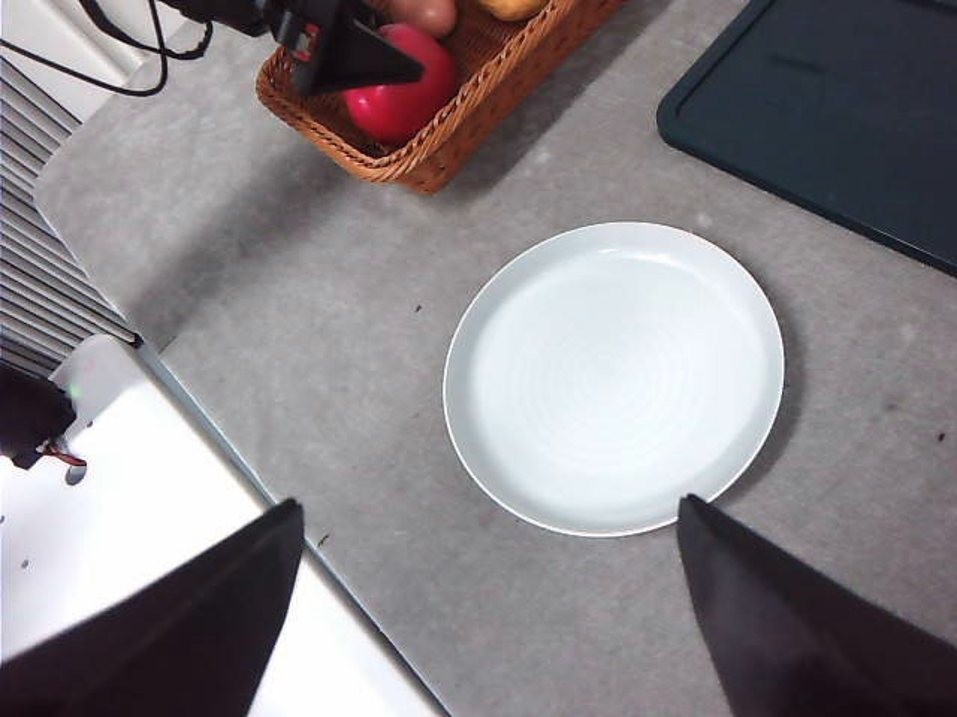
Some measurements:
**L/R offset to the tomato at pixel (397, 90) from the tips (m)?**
0.062 left

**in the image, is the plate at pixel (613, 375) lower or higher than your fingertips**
higher

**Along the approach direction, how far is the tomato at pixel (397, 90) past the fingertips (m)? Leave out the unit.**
0.380

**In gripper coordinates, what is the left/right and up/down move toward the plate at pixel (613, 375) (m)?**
0.069 right; 0.075 down

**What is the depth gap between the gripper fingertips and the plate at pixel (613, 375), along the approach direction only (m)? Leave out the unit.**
0.246

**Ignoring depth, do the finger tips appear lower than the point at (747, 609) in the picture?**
no

